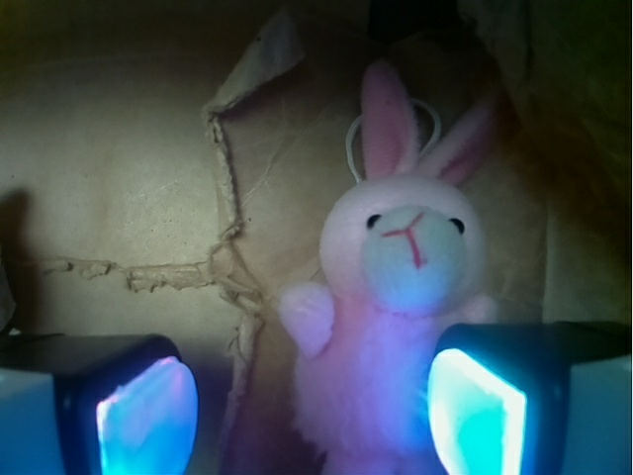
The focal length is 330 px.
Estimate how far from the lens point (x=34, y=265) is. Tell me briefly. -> Point (x=34, y=265) is at a depth of 8.4cm.
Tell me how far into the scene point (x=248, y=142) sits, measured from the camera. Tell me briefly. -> Measured from the camera, point (x=248, y=142) is 8.9cm away.
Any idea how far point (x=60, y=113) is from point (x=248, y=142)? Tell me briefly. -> The distance of point (x=60, y=113) from point (x=248, y=142) is about 5.7cm.
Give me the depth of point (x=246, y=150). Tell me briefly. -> In this image, the depth of point (x=246, y=150) is roughly 8.8cm.
